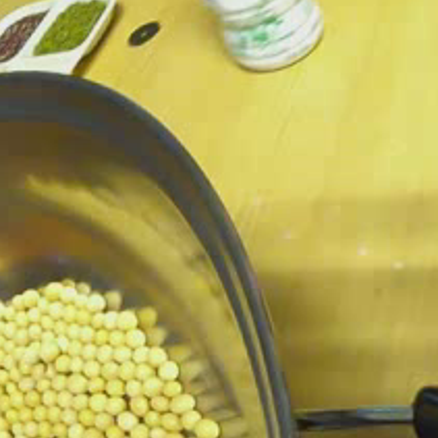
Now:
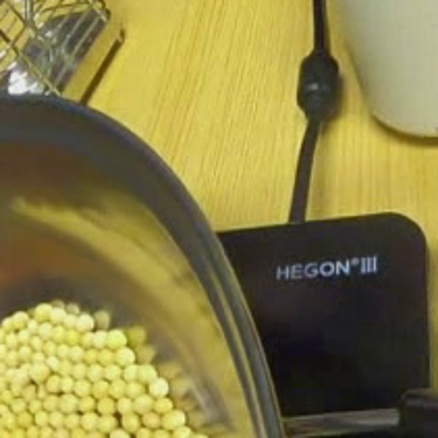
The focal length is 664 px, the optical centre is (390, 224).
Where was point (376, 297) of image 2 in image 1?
out of view
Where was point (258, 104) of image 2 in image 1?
out of view
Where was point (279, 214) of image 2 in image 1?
out of view
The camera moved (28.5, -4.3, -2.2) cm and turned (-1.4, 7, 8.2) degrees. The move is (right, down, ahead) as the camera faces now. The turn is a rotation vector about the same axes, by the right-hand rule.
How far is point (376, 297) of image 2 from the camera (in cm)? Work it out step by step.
Match in image 1: out of view, so can't triangulate
Depth ≈ 20.6 cm
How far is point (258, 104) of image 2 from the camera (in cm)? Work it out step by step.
Match in image 1: out of view, so can't triangulate
Depth ≈ 33.6 cm
